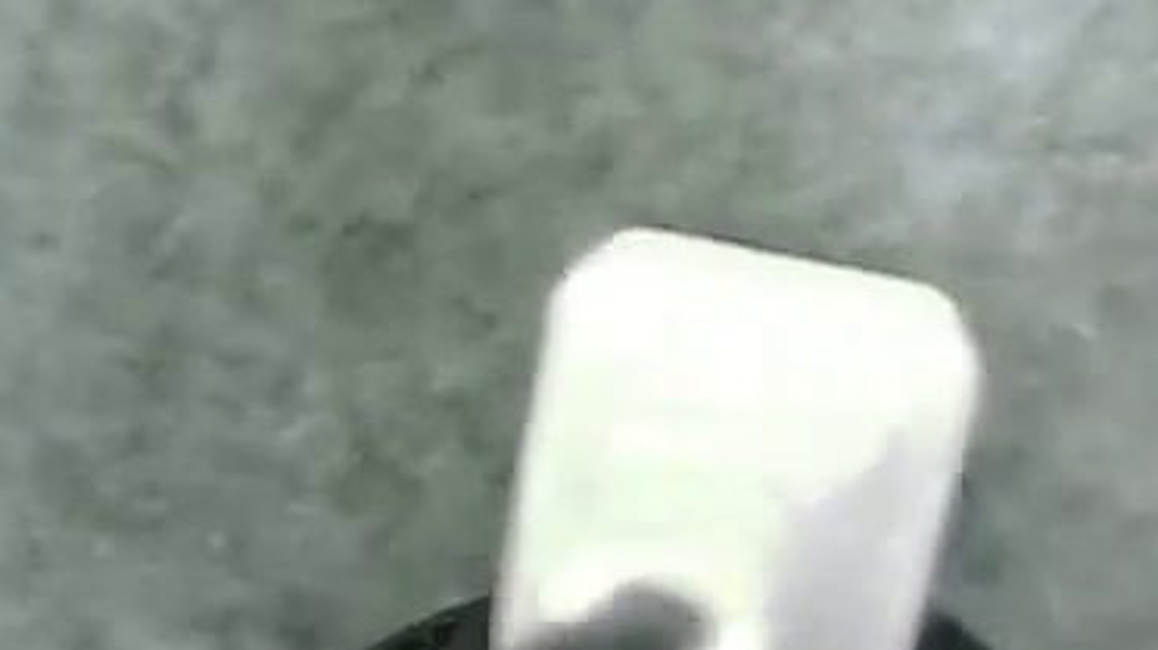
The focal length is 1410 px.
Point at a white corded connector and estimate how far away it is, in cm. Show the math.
Pixel: (748, 424)
Edges: (507, 557), (913, 639)
Size in the image = √((913 - 507)² + (639 - 557)²) = 414 px
Actual size ≈ 3.1 cm
Depth = focal length × actual size / size in the image = 1410 × 3.1 / 414 = 10.6 cm
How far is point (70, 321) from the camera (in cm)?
12.9
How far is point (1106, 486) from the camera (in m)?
0.127
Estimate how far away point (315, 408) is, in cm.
13.0
